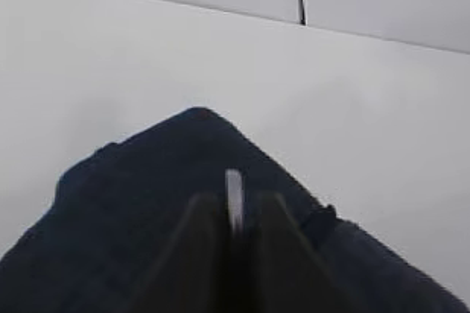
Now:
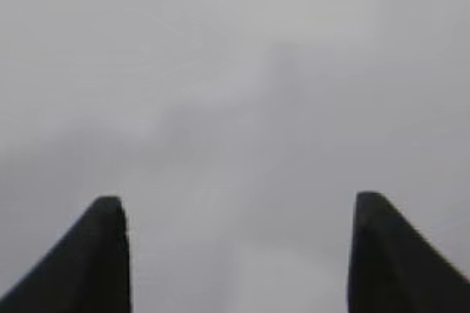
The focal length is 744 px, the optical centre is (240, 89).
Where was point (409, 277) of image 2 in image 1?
on the gripper
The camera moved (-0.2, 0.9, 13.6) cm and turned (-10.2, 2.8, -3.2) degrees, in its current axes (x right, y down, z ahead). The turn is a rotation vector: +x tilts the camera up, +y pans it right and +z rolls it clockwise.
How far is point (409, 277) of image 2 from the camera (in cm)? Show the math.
Same point in image 1: it moves with the camera, so can't triangulate
Depth ≈ 9.2 cm
